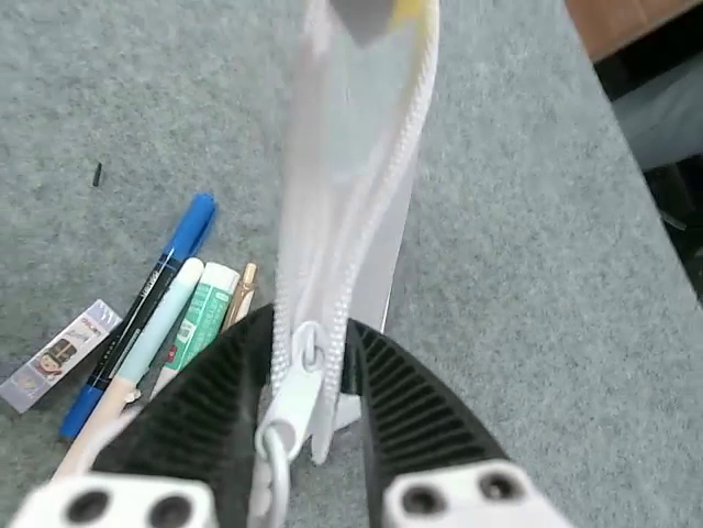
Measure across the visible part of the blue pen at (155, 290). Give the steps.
Physical size ≈ 13.6 cm
Edge pixels: (65, 437), (212, 198)
Size in pixels = √((212 − 65)² + (437 − 198)²) = 281 px
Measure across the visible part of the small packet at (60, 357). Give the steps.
Physical size ≈ 1.6 cm
Edge pixels: (47, 343), (71, 369)
Size in pixels = √((71 − 47)² + (369 − 343)²) = 35 px
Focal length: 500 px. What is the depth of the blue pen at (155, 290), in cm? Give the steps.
Depth = focal length × physical size ÷ size in pixels = 500 × 13.6 ÷ 281 = 24.2 cm
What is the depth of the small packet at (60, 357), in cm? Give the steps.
Depth = focal length × physical size ÷ size in pixels = 500 × 1.6 ÷ 35 = 22.9 cm
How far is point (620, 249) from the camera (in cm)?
40.6
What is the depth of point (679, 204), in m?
1.408
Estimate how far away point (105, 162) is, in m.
0.261
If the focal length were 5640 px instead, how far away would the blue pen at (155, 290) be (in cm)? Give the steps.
Depth = focal length × physical size ÷ size in pixels = 5640 × 13.6 ÷ 281 = 273.0 cm
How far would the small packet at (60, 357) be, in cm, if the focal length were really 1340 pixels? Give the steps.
Depth = focal length × physical size ÷ size in pixels = 1340 × 1.6 ÷ 35 = 61.3 cm
